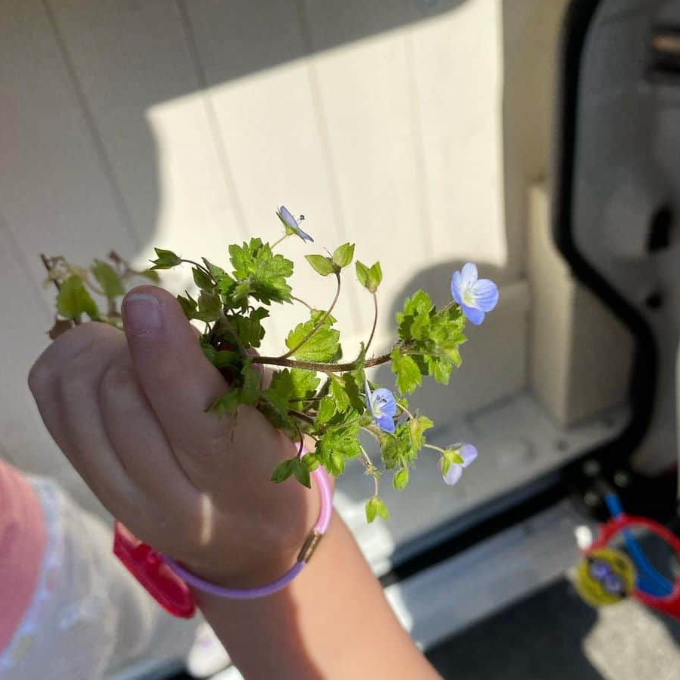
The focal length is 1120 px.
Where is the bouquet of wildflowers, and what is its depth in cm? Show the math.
Position in the image: (309, 355)
Edge pixels: (42, 258), (475, 449)
Apparent size = √((475 - 42)² + (449 - 258)²) = 473 px
Real size ≈ 10.7 cm
Distance from the camera = focal length × real size / apparent size = 1120 × 10.7 / 473 = 25.3 cm
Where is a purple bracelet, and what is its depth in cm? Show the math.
Position in the image: (285, 577)
Edge pixels: (211, 594), (331, 509)
Apparent size = √((331 - 211)² + (594 - 509)²) = 147 px
Real size ≈ 4.0 cm
Distance from the camera = focal length × real size / apparent size = 1120 × 4.0 / 147 = 30.5 cm
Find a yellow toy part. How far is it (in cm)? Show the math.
Position in the image: (605, 577)
Edge pixels: (577, 590), (632, 562)
Apparent size = √((632 - 577)² + (590 - 562)²) = 62 px
Real size ≈ 3.1 cm
Distance from the camera = focal length × real size / apparent size = 1120 × 3.1 / 62 = 56.0 cm
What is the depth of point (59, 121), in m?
0.391
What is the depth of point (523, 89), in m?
0.480
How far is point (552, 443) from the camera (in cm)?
61.4
